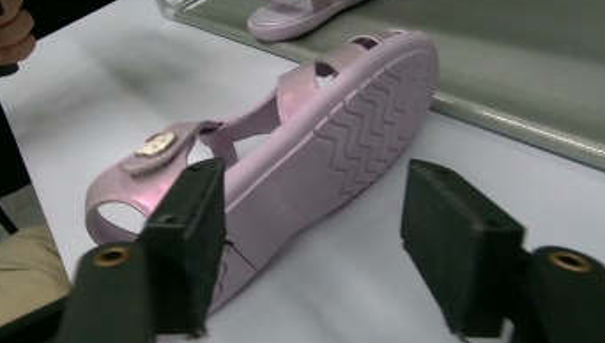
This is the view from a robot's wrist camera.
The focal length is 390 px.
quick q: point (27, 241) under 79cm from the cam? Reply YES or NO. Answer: YES.
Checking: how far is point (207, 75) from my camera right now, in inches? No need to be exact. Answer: About 12in.
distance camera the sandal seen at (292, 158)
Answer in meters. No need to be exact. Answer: 0.14m.
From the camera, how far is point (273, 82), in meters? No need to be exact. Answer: 0.28m, roughly.
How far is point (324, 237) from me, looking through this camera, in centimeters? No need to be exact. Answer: About 18cm.
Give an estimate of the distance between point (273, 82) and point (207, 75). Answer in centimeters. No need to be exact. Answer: ~7cm
